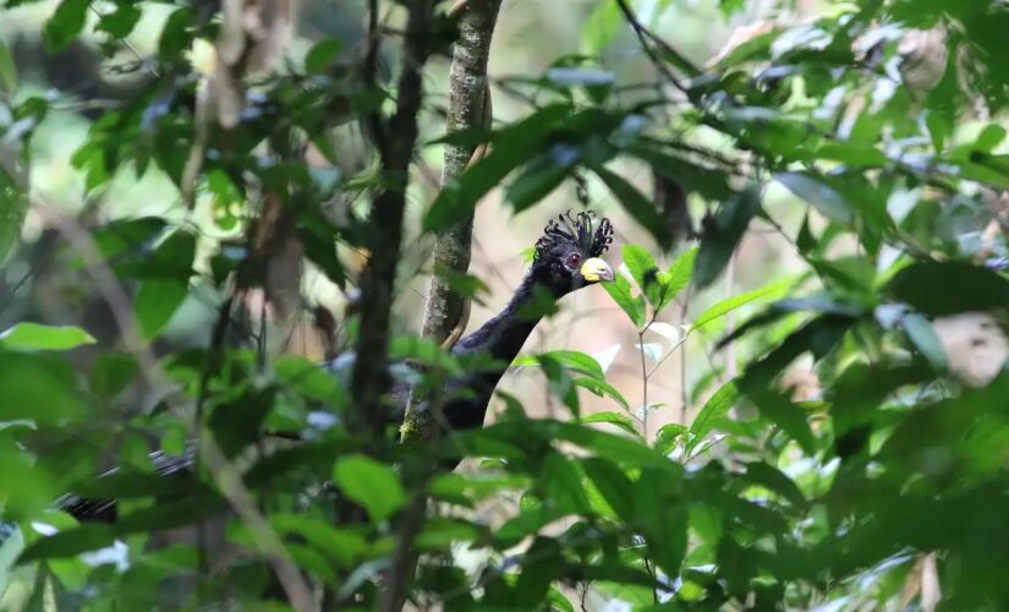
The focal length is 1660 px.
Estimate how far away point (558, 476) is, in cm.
139.2
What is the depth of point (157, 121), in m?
1.39
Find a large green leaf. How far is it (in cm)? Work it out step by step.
Position in the image: (740, 302)
Endpoints: (690, 327), (791, 282)
Apparent size = sqrt((791 - 690)^2 + (327 - 282)^2) = 111 px
Real size ≈ 12.0 cm
Distance = focal length * real size / apparent size = 1660 * 12.0 / 111 = 179.5 cm
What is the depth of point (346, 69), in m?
1.42
